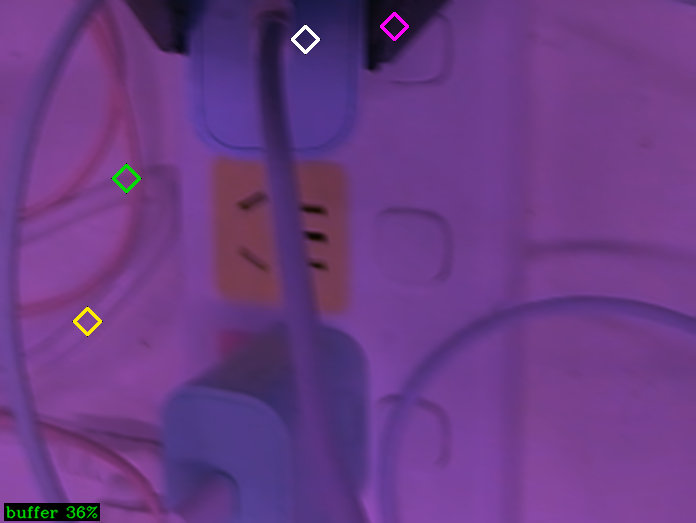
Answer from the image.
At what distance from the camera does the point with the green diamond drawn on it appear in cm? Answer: 25.3 cm
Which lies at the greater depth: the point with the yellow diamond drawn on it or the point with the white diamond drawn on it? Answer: the point with the yellow diamond drawn on it
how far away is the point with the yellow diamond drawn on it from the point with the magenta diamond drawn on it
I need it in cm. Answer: 18.0 cm
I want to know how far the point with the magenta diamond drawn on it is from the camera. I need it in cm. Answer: 12.3 cm
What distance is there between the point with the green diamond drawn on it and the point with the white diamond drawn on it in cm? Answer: 13.2 cm
